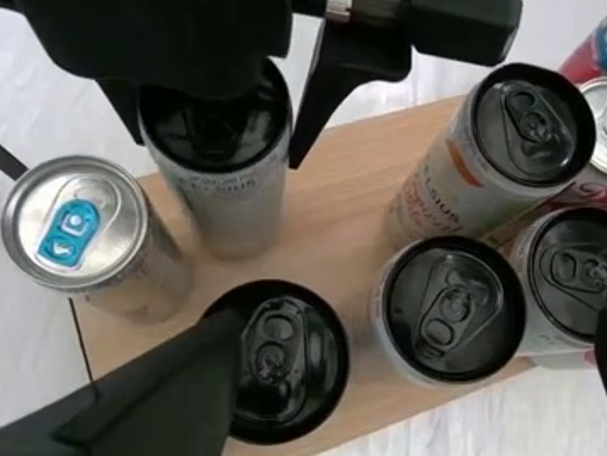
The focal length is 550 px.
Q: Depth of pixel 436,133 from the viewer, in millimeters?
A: 389 mm.
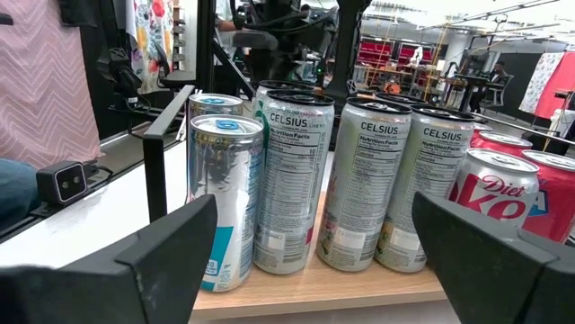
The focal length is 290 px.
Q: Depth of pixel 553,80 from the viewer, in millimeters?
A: 3403 mm.
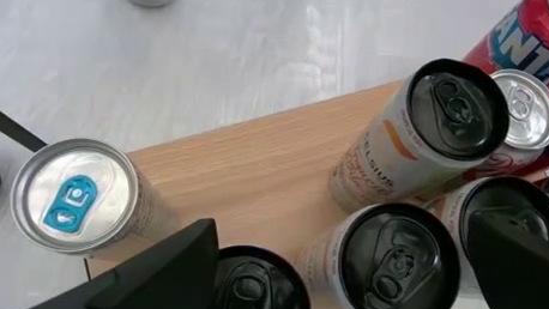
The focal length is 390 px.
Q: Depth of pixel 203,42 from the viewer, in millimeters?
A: 414 mm.
